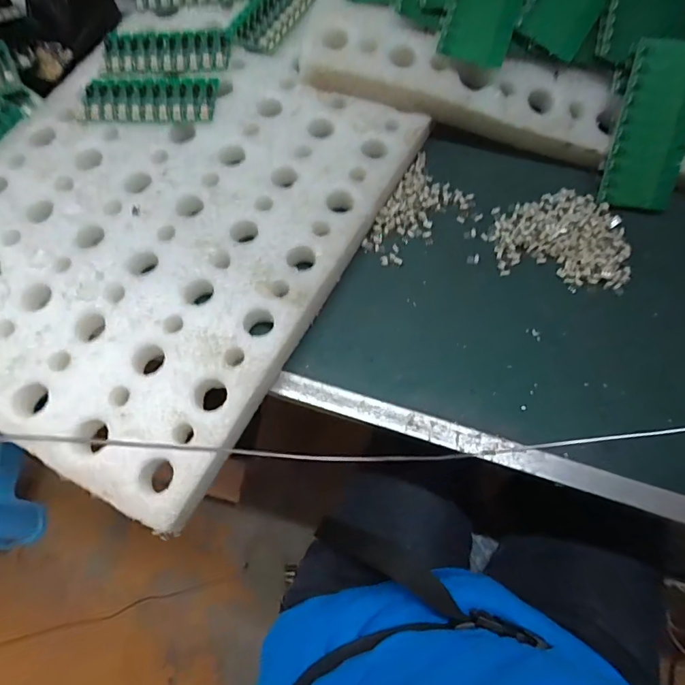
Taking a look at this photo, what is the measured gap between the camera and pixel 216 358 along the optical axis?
37.1cm

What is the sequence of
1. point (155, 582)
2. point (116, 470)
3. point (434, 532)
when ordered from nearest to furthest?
point (116, 470) → point (434, 532) → point (155, 582)

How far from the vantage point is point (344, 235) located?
41.5cm

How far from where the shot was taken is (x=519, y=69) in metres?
0.450

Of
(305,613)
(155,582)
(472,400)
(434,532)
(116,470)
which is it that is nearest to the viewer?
(116,470)

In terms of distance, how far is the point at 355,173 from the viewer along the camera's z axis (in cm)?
44.1

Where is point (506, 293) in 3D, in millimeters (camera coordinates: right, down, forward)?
(149, -44, 422)

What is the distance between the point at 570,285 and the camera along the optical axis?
16.57 inches

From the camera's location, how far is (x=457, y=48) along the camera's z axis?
430 mm

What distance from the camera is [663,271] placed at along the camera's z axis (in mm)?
421

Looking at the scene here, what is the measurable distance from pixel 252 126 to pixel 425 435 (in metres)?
0.345

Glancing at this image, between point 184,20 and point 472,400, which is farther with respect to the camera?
point 184,20

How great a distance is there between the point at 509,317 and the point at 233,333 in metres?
0.240

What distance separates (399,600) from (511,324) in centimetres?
25.2

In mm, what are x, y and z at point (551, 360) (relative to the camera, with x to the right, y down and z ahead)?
(177, 15, 393)

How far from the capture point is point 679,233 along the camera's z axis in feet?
1.432

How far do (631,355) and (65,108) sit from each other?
59.6 centimetres

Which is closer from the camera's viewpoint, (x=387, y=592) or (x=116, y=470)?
(x=116, y=470)

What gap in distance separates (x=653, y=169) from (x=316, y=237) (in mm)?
321

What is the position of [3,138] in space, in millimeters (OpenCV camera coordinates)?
(-341, -205, 466)

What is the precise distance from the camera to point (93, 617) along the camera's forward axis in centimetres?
99.4

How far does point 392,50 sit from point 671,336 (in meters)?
0.369
